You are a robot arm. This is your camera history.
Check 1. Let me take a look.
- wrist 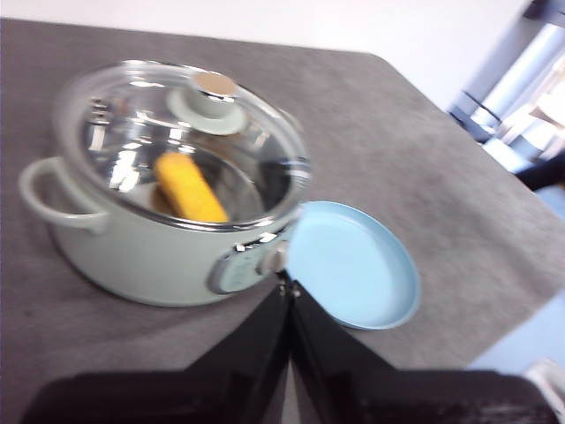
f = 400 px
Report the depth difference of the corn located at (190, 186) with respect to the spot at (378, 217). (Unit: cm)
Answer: That's about -22.1 cm.
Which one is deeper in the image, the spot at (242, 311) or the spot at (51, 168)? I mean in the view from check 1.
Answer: The spot at (242, 311) is further away.
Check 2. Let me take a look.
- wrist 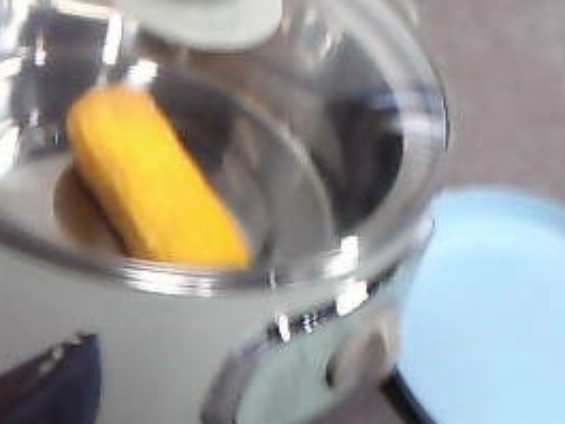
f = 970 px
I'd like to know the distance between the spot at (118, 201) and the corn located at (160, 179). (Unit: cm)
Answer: approx 2.0 cm
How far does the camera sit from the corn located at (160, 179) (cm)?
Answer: 42.0 cm from the camera.
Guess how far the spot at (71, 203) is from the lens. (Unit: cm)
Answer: Maybe 46.0 cm.
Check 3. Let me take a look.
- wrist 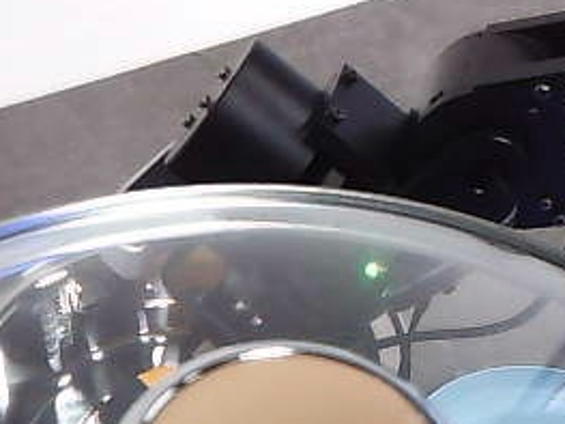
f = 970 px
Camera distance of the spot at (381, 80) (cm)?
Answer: The depth is 97.2 cm.
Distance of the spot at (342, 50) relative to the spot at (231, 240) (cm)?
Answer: I'd say 82.8 cm.
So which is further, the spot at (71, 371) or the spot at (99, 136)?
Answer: The spot at (99, 136) sits farther back.
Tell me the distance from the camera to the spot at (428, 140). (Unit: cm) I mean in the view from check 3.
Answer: Maybe 39.4 cm.
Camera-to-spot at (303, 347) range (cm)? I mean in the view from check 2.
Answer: The camera is 36.1 cm from the spot at (303, 347).
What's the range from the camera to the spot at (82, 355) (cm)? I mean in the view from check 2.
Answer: Looks like 11.2 cm.
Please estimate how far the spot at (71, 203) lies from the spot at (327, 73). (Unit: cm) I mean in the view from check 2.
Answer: Estimated: 13.3 cm.
